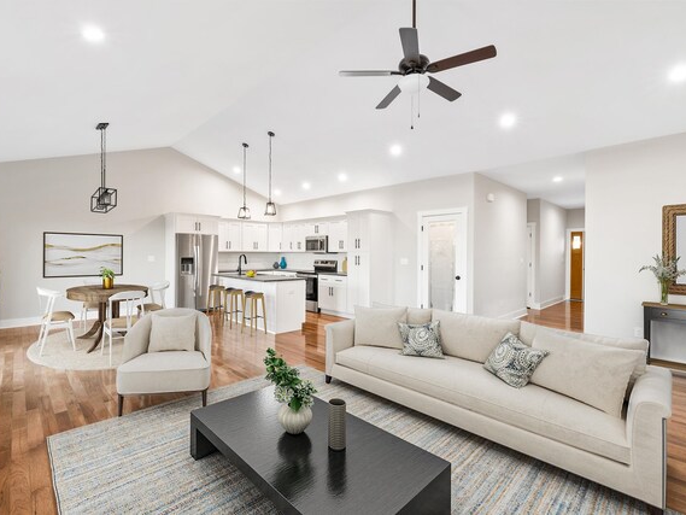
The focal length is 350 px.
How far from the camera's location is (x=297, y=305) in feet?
20.1

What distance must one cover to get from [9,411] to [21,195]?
482 cm

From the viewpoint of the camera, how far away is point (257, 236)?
30.1ft

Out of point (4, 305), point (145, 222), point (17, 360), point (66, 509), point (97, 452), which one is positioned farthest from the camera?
point (145, 222)

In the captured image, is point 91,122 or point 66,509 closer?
point 66,509

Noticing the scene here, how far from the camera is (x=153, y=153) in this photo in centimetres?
741

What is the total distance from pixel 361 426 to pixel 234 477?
840mm

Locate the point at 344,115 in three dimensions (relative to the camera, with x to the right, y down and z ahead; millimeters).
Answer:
(13, -2072, 5061)

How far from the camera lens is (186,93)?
4.42 m

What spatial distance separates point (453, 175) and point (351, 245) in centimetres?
232

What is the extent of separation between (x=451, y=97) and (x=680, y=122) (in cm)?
314

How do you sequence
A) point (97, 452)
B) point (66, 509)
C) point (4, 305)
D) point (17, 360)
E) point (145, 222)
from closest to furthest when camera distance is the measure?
point (66, 509), point (97, 452), point (17, 360), point (4, 305), point (145, 222)

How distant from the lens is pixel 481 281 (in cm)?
627

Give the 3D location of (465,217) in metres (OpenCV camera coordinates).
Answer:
(2.13, -0.69, 6.09)

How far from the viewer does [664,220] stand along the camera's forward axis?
4.28m

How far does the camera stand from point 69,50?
276 cm

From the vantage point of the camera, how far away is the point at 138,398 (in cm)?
319

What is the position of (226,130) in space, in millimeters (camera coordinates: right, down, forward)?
(-2164, -2338, 6358)

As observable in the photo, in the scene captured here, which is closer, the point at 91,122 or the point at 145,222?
the point at 91,122

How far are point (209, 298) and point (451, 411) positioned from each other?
5.95m

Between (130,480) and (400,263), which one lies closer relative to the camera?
(130,480)

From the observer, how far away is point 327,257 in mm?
8493

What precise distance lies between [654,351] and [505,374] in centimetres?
322
